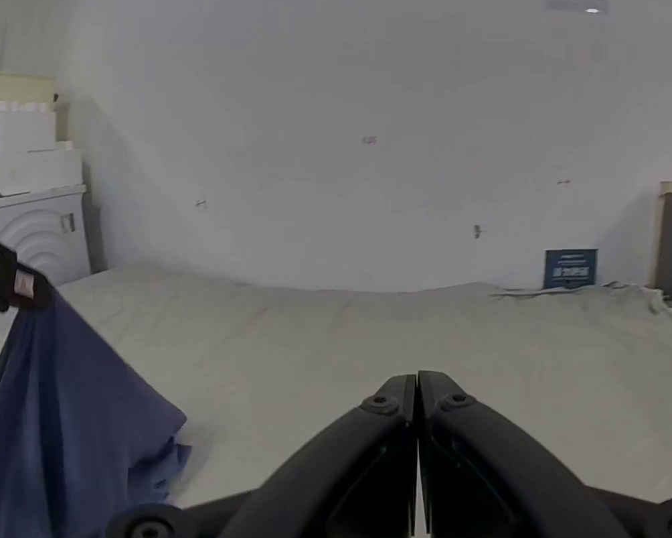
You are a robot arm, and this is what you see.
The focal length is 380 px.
depth excess of the surface at (355, 111) over the surface at (258, 325) ... 166 mm.
spatial distance the surface at (355, 111) to the surface at (328, 399) ... 855 mm.
farthest of the surface at (328, 399) and the surface at (235, 278) ... The surface at (235, 278).
